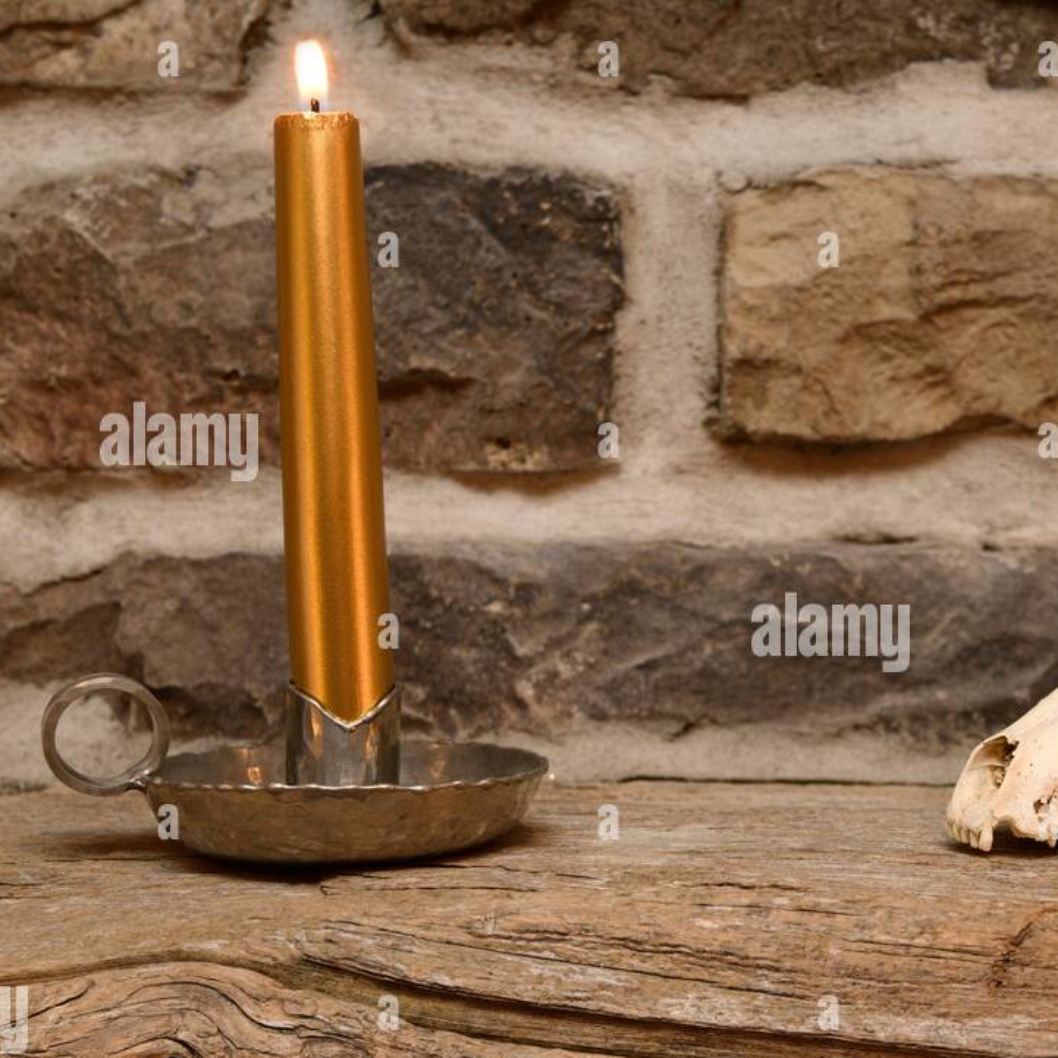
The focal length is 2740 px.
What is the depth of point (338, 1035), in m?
0.565
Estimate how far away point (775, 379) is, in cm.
75.6
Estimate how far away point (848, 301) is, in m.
0.752
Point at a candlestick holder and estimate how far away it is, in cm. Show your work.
Position in the image: (314, 806)
Opposite edges: (43, 756), (527, 806)
Size in the image = √((527 − 43)² + (806 − 756)²) = 487 px
Physical size ≈ 11.1 cm
Distance from the camera = focal length × physical size / size in the image = 2740 × 11.1 / 487 = 62.5 cm
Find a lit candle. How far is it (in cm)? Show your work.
Position in the image: (332, 413)
Opposite edges: (308, 40), (348, 779)
Size in the image = √((348 − 308)² + (779 − 40)²) = 740 px
Physical size ≈ 16.7 cm
Distance from the camera = focal length × physical size / size in the image = 2740 × 16.7 / 740 = 61.8 cm
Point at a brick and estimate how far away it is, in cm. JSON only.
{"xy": [647, 639], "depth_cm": 76.6}
